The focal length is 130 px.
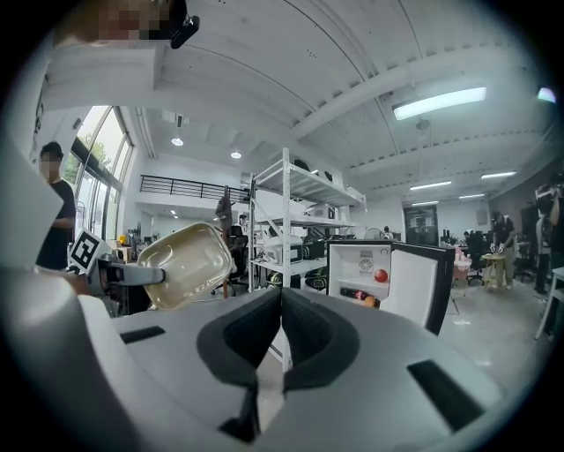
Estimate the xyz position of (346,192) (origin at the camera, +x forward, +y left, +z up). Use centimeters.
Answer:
(169.6, -87.7, 42.6)

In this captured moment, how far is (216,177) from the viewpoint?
579.8 cm

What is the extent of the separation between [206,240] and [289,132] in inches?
83.49

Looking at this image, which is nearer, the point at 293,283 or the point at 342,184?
the point at 293,283

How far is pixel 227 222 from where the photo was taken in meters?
1.05

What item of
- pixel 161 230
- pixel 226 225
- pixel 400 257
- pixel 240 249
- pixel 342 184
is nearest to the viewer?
pixel 400 257

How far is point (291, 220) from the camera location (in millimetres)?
999

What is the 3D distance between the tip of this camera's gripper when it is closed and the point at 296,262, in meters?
1.12

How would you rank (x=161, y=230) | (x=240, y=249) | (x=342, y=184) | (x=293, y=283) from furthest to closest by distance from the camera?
(x=161, y=230), (x=342, y=184), (x=240, y=249), (x=293, y=283)

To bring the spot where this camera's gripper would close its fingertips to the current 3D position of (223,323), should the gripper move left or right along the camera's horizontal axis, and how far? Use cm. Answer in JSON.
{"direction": "left", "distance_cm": 2.1}

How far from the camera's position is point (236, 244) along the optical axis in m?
2.08

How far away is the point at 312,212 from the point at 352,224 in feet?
2.03

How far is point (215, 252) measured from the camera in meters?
0.23

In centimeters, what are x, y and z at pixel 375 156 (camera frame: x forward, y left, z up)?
(233.6, -200.1, 144.6)

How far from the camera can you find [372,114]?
131.4 centimetres

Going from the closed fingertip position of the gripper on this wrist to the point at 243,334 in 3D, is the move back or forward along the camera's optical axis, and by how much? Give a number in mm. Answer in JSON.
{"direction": "back", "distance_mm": 47}

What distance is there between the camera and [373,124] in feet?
4.95

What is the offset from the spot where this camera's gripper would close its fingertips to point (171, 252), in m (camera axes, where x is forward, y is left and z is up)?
(0.091, 0.196, 0.000)

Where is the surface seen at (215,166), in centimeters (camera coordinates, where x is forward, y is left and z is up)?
(568.7, 323.4, 275.9)

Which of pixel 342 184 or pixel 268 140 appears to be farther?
pixel 342 184

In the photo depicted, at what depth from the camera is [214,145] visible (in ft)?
13.30

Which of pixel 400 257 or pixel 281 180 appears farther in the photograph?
pixel 281 180

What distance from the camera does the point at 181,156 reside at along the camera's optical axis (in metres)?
4.67

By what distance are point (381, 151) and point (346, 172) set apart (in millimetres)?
985

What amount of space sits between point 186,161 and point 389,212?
8.86 m

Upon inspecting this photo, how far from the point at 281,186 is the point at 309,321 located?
154.3 cm

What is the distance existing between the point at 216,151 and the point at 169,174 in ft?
7.96
